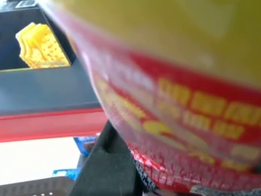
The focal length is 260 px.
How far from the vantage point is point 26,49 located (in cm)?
40.4

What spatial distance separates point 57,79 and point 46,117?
0.206 feet

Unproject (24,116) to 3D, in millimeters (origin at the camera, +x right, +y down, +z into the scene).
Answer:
(-144, 25, 380)

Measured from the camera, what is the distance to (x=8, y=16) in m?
0.364

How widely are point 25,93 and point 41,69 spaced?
0.160ft

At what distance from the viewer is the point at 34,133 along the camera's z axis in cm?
39.3

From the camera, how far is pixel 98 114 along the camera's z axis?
0.355m

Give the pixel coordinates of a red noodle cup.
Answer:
[234,63]

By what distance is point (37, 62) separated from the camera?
420mm

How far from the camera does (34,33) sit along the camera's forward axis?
1.241 ft

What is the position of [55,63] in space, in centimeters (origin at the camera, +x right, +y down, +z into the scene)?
(-11.4, -5.4, 41.6)

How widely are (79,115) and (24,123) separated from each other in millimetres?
83

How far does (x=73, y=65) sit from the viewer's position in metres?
0.416

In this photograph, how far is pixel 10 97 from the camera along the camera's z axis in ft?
1.322
